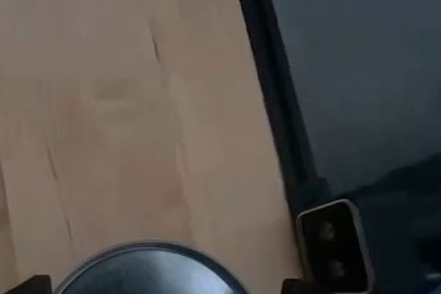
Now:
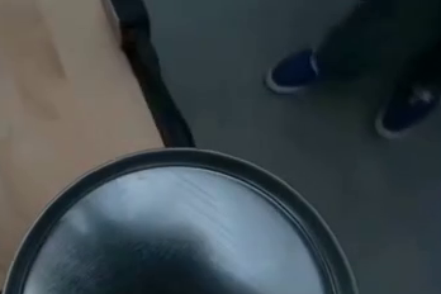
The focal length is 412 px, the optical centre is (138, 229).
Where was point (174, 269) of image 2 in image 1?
moved
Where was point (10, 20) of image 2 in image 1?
[127, 186]
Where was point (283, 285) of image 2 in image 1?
moved
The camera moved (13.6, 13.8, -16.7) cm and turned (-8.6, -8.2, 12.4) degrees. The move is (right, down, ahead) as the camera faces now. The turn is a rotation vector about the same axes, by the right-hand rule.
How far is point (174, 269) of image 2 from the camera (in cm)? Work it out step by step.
In image 1: it moved, so can't triangulate
Depth ≈ 8.5 cm
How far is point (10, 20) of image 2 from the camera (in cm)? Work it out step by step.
In image 1: (127, 186)
Lens distortion: small
With the camera's turn undone = (127, 186) rotated by (8.6, 8.2, -12.4) degrees = (170, 119)
Parallax in x = 170 − 10 = 160 px
Pixels from centre = 170 − 138 = 32 px
Depth = (focal length × move right − pixels from centre × move ahead) ÷ parallax = (412 × 13.6 − 32 × (-16.7)) ÷ 160 = (5603.2 − (-534.4)) ÷ 160 = 6137.6 ÷ 160 = 38.4 cm
